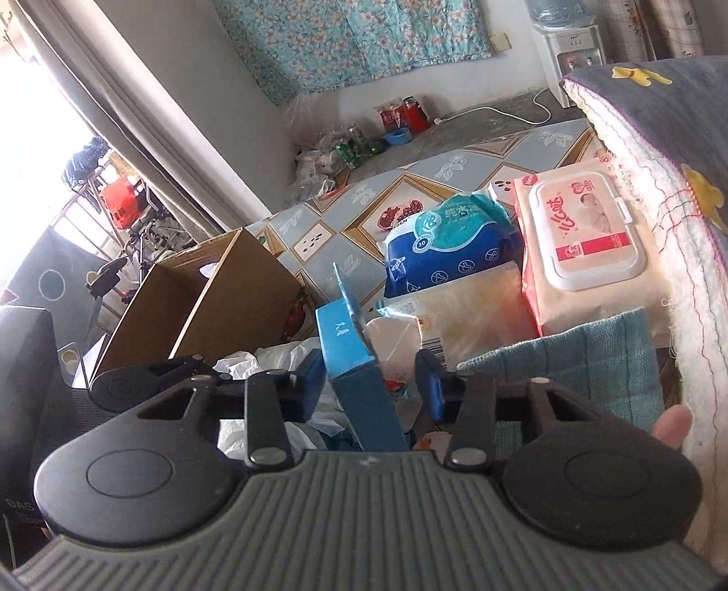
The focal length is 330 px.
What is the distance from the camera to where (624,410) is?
0.543ft

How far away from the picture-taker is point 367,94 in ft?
5.385

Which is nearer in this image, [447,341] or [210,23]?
[447,341]

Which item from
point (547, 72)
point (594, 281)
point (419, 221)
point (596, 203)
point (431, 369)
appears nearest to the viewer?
point (431, 369)

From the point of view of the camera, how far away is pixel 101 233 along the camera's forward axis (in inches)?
79.61

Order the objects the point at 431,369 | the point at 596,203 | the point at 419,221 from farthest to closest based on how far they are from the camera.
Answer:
the point at 419,221 > the point at 596,203 > the point at 431,369

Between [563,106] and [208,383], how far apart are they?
5.335ft

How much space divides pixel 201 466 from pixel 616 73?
0.508m

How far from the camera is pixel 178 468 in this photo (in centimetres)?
4.7

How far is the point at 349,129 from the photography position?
1.744m

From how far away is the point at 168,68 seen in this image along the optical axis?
3.804 ft

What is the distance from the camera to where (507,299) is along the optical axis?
0.803ft

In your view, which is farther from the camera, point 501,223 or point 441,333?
point 501,223

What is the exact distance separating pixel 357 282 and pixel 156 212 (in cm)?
182.3

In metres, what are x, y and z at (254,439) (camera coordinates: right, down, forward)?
(-0.024, 0.033, 0.062)

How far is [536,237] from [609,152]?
0.126m

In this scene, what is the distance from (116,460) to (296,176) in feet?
6.368

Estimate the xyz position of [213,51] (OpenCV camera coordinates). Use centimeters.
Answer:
(-82.6, -119.4, 137.5)

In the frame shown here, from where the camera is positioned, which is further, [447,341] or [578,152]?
[578,152]

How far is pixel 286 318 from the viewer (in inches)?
16.81

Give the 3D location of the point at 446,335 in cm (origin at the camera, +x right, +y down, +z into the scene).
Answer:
(5.0, 3.8, 21.7)

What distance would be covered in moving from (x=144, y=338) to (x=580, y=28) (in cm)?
168.4

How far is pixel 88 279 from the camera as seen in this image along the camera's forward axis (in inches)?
71.88
